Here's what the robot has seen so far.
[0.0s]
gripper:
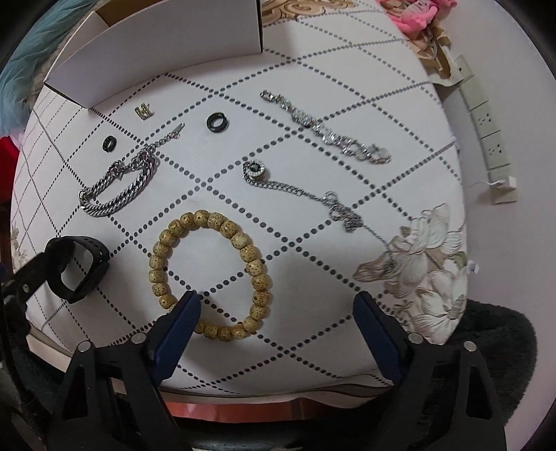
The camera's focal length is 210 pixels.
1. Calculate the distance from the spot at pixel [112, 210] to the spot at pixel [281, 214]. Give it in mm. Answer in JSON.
{"estimate_mm": 121}
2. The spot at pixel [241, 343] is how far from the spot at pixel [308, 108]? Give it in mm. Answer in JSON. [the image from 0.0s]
{"estimate_mm": 157}
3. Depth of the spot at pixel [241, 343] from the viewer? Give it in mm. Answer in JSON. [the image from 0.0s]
{"estimate_mm": 122}
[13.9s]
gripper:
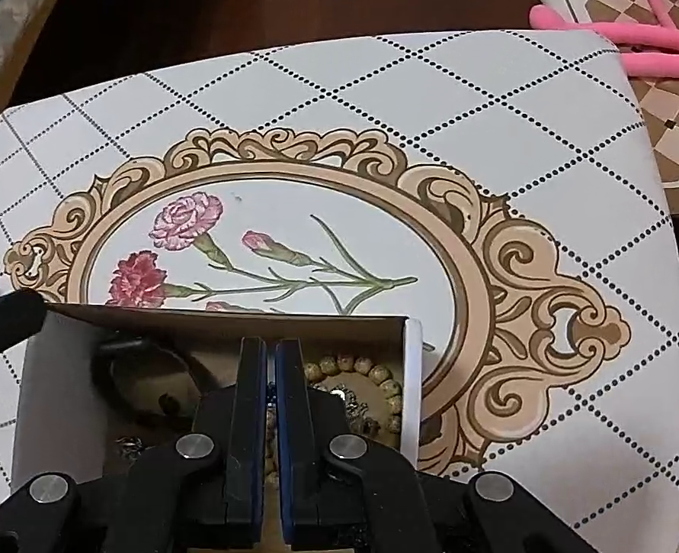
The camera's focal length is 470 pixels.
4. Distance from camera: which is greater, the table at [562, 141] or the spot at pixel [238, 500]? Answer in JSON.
{"estimate": "table at [562, 141]"}
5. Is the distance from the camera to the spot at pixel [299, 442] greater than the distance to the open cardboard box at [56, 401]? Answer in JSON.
{"estimate": false}
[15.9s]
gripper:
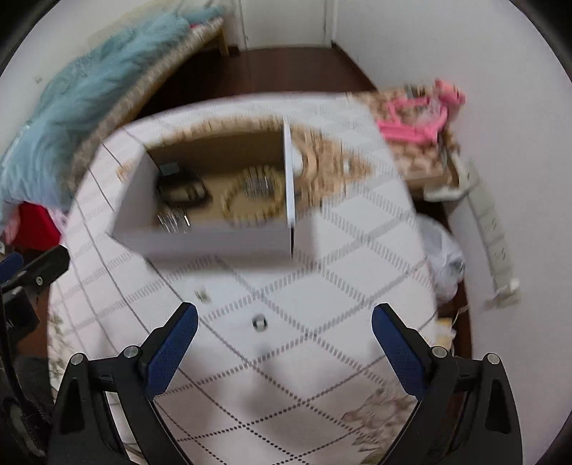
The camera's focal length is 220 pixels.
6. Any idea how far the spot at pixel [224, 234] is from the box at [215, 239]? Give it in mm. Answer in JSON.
{"estimate_mm": 15}
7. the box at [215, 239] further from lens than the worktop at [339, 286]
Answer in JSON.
{"estimate": false}
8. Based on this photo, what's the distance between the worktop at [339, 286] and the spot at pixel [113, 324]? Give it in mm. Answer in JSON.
{"estimate_mm": 273}
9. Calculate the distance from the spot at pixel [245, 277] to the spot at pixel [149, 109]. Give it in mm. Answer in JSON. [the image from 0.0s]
{"estimate_mm": 145}
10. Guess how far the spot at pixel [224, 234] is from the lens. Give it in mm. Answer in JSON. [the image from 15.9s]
{"estimate_mm": 172}
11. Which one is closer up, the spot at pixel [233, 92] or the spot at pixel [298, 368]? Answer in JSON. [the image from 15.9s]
{"estimate": "spot at pixel [298, 368]"}
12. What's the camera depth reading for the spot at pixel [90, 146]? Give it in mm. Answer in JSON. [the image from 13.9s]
{"estimate_mm": 315}
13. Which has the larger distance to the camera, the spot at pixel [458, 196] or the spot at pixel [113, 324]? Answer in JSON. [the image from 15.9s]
{"estimate": "spot at pixel [458, 196]"}
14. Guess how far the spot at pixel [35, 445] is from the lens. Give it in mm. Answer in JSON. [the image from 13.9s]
{"estimate_mm": 188}
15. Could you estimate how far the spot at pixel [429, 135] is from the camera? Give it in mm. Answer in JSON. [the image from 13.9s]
{"estimate_mm": 266}
